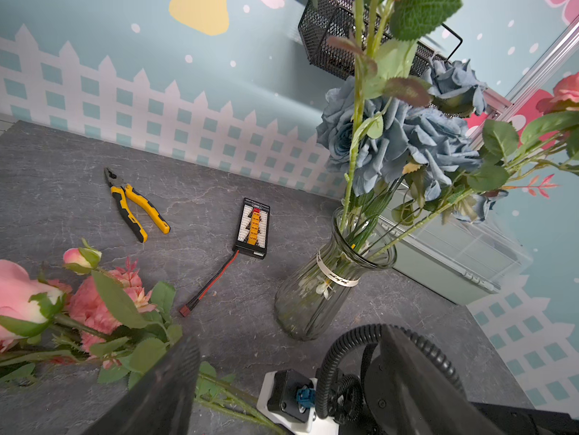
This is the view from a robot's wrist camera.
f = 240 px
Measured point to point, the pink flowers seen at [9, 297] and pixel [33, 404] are 11.2 cm apart.
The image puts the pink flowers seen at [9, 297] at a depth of 22.8 cm.
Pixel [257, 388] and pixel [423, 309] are 47.0 cm apart.
